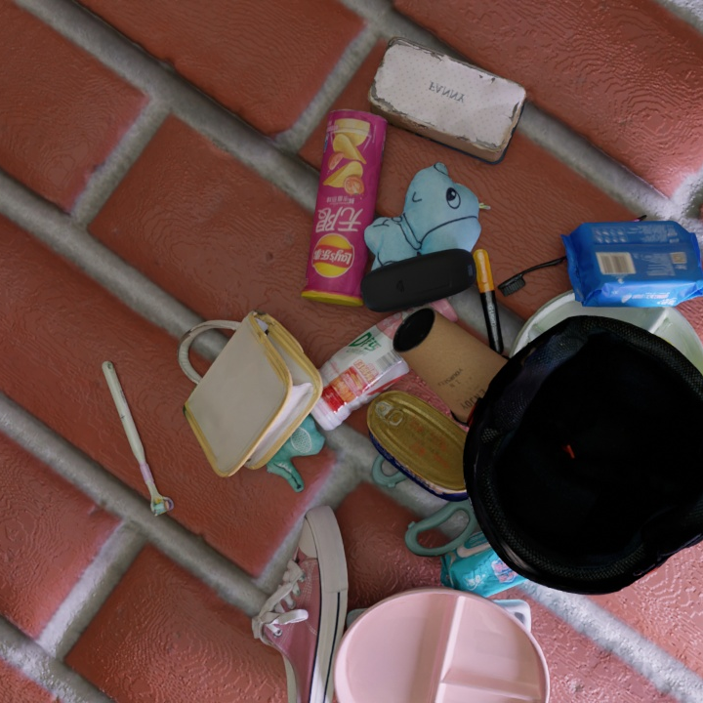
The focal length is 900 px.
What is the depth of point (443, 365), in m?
0.922
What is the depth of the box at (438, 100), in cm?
101.5
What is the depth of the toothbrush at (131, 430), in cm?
104.3
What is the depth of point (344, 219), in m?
0.975
